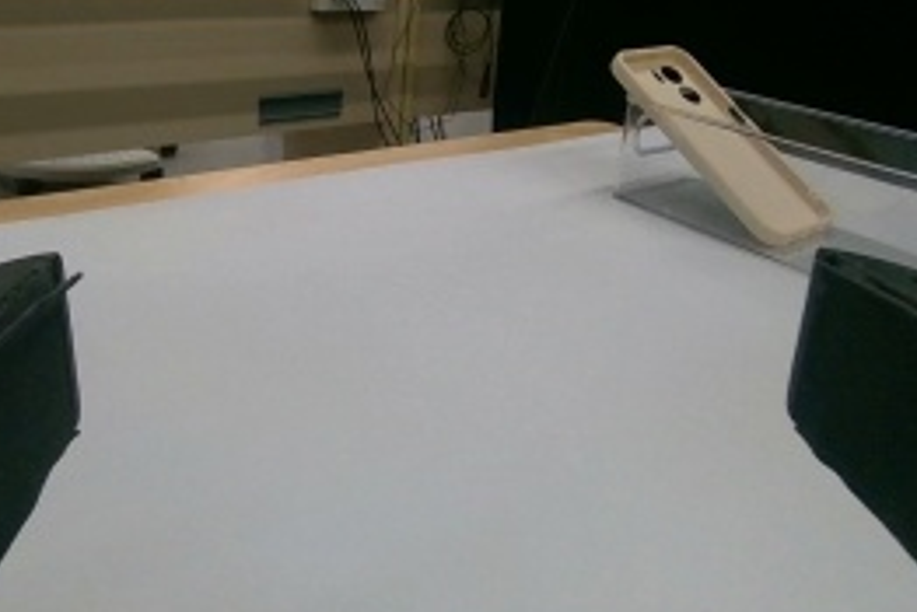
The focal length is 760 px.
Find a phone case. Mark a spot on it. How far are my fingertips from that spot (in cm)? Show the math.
Where the fingertips would meet: pixel (415, 284), depth: about 11.4 cm
Phone case: pixel (778, 208), depth: about 47.4 cm
Forward = object depth - fingertip depth = 47.4 - 11.4 = 36.0 cm
Right of the fingertips: about 25.8 cm
Down from the fingertips: about -2.4 cm
Straight-line distance = sqrt(forward^2 + right^2 + down^2) = sqrt(36.0^2 + 25.8^2 + (-2.4)^2) = 44.4 cm
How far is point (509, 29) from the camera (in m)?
1.633
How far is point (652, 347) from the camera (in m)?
0.351
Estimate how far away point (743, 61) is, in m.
1.242
